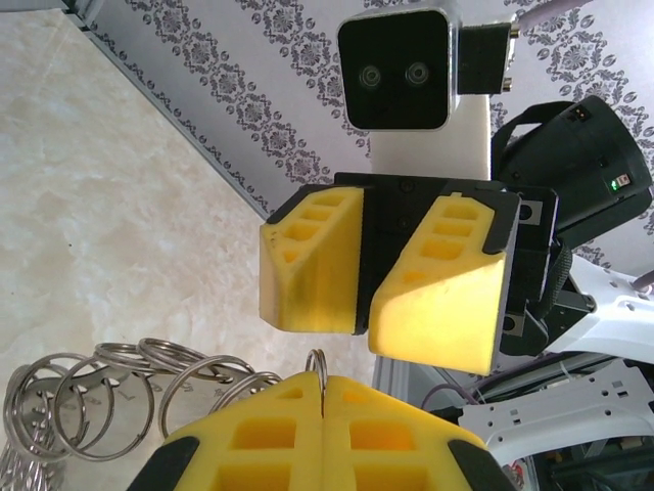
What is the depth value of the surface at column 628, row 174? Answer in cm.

19.3 centimetres

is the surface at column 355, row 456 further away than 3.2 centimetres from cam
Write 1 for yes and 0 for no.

1

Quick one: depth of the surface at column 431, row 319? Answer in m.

0.098 metres

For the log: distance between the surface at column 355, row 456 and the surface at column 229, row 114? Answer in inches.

26.8 inches

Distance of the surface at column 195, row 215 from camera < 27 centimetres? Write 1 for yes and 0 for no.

0

